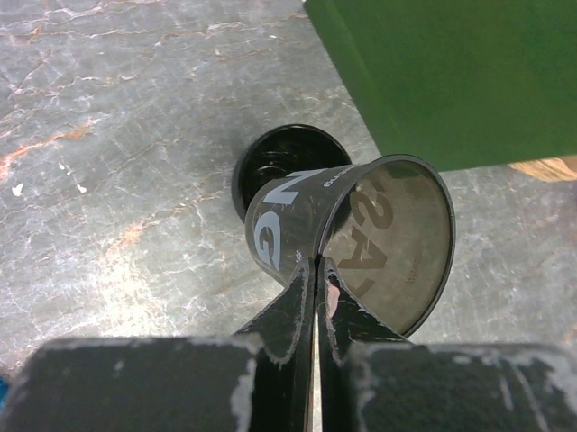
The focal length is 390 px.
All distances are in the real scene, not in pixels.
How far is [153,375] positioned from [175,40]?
0.40m

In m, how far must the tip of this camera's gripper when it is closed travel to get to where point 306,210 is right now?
0.03

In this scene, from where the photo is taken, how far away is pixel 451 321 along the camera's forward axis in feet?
1.51

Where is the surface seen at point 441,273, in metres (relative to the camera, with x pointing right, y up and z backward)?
(0.078, -0.029, -0.193)

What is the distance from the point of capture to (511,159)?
263mm

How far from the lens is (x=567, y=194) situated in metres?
0.51

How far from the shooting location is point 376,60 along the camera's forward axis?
34.1 cm

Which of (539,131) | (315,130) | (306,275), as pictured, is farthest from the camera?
(315,130)

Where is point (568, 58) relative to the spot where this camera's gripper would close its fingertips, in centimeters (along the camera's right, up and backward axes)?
(13.5, 10.2, -4.1)

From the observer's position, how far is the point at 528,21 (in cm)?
19.8

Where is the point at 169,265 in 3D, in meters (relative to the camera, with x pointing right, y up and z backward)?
(-0.112, -0.047, -0.378)

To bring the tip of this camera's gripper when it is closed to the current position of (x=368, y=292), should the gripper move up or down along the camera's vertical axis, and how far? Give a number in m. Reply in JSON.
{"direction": "down", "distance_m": 0.022}

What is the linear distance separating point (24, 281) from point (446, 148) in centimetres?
37.7

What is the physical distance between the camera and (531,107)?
0.740 ft

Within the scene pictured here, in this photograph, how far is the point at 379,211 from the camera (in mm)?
213

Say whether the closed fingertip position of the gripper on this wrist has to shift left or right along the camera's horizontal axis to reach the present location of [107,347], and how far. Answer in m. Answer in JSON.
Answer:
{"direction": "left", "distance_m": 0.027}

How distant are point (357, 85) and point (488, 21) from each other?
0.589 ft

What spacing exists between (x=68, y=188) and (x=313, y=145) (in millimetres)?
222

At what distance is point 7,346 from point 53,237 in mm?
99

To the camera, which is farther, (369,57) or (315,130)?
(369,57)

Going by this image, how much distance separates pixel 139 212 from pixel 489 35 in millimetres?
315

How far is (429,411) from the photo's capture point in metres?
0.03

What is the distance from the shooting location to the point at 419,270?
0.20 m

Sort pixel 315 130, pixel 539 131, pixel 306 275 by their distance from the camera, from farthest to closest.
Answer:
pixel 315 130 > pixel 539 131 > pixel 306 275

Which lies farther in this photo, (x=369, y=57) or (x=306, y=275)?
(x=369, y=57)

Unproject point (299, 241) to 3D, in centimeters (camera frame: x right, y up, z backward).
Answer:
(0.5, -1.0, -15.9)

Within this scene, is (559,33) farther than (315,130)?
No
